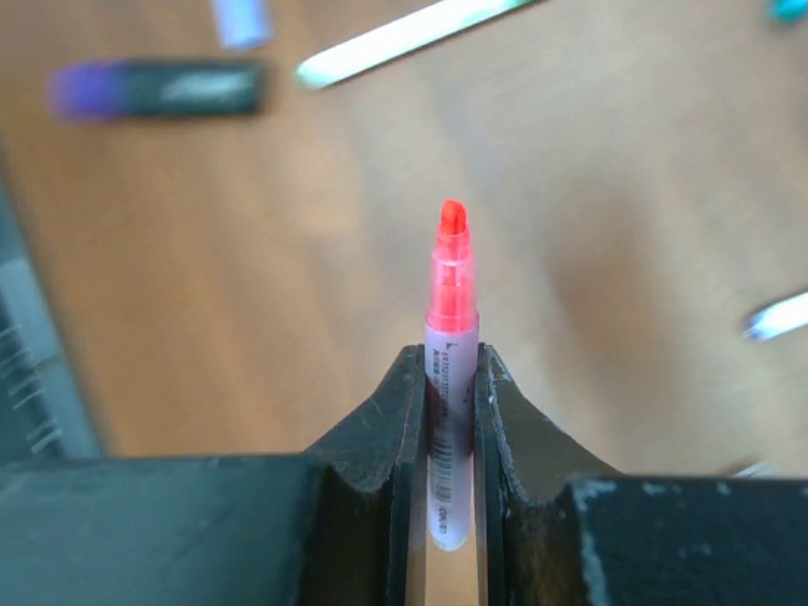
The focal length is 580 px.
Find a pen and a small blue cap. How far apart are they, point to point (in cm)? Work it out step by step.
Pen: at (450, 317), depth ≈ 10.9 cm
Small blue cap: at (241, 3), depth ≈ 25.4 cm
Offset in the image plane ≈ 16.2 cm
Depth offset = 25.4 − 10.9 = 14.5 cm
Total distance = √(offset in the image plane² + depth offset²) = √(16.2² + 14.5²) = 21.7 cm
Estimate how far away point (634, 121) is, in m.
0.219
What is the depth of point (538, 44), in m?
0.225
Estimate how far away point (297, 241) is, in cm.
26.3
